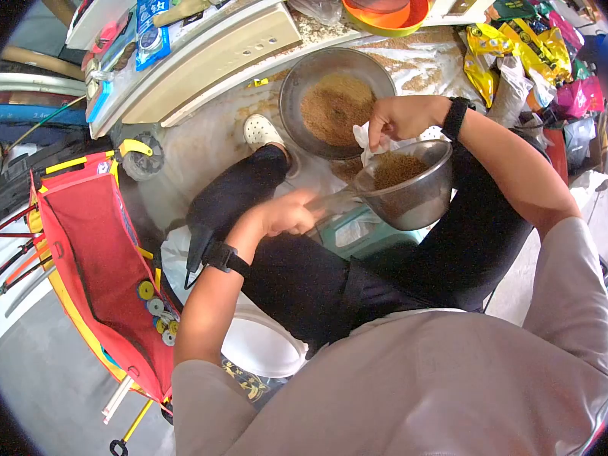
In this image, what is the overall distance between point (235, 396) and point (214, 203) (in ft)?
0.94

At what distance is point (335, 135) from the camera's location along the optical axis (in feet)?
2.29

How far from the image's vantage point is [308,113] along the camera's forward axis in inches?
27.45

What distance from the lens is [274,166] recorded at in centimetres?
58.6

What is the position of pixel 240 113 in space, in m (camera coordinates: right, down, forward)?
(-0.238, -0.421, 0.760)

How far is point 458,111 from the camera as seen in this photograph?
0.22 metres

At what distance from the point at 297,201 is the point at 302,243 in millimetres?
125

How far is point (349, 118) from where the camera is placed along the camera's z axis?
673 mm

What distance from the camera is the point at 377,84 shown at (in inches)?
24.89

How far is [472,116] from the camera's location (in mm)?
203

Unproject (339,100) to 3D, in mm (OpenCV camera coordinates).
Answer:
(111, -415, 668)

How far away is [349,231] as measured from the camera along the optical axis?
32.36 inches

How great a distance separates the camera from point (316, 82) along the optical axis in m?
0.67

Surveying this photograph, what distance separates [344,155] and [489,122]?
0.53 meters

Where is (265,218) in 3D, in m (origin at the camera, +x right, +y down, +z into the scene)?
(-0.053, -0.014, 0.323)

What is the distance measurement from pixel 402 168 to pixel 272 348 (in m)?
0.77
